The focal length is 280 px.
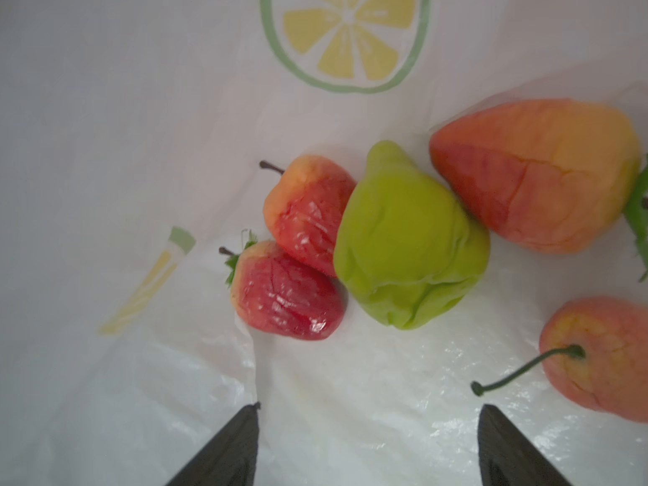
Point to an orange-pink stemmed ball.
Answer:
[619, 362]

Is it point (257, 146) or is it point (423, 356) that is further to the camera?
point (257, 146)

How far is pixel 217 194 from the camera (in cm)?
25.4

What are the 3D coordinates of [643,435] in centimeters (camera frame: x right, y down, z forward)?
(12.7, 7.2, 9.9)

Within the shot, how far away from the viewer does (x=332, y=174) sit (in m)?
0.148

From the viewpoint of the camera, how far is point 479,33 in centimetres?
13.6

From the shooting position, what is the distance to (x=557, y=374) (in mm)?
110

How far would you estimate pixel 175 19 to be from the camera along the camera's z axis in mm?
250

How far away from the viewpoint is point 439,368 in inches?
5.71

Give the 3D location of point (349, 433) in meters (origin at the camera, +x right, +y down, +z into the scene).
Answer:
(0.017, 0.112, 0.174)

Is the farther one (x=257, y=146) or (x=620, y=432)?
(x=257, y=146)

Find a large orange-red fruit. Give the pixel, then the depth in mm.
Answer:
(537, 175), 95 mm

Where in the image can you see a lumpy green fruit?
[408,248]

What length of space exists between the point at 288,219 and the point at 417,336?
3.64 inches

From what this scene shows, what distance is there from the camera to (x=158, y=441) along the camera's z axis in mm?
306

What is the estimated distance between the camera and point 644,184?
0.095 metres

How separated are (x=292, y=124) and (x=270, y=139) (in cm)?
2.2

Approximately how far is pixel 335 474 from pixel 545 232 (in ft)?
0.592

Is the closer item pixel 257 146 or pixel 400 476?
pixel 400 476

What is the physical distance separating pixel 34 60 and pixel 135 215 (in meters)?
0.137
